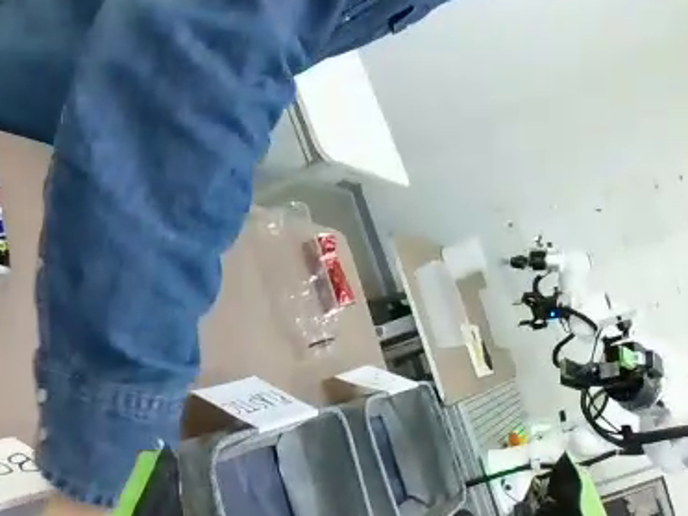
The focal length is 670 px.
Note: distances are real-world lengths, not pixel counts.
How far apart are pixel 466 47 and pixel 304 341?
120.82 inches

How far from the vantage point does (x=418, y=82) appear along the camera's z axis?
12.485 feet

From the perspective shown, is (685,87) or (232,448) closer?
(232,448)

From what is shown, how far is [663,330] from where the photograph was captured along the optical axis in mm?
3153

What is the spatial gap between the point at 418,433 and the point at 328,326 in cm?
24.4

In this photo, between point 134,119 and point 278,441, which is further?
point 278,441

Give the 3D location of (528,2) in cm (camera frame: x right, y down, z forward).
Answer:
(104.5, -145.4, 353.0)

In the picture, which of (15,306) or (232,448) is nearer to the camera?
(15,306)

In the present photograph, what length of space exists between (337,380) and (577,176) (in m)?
2.791

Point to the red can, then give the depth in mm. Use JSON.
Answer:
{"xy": [328, 269], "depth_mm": 1129}

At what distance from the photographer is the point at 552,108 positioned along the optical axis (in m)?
3.484

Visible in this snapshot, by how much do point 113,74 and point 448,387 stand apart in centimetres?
183.9

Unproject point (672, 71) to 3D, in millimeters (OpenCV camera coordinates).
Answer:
(1749, -1018, 3201)

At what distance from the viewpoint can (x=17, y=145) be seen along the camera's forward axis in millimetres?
641

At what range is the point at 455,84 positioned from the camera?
3712mm

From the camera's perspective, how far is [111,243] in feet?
1.139

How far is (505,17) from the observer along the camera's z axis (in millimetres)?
3582

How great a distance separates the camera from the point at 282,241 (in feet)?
3.559
